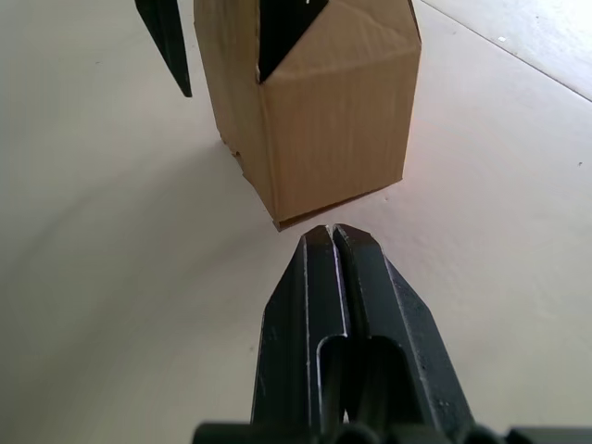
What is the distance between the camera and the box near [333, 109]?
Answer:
Approx. 15.4 cm.
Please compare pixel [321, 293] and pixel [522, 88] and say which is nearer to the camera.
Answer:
Pixel [321, 293].
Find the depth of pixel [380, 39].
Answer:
Approx. 14.4 cm.
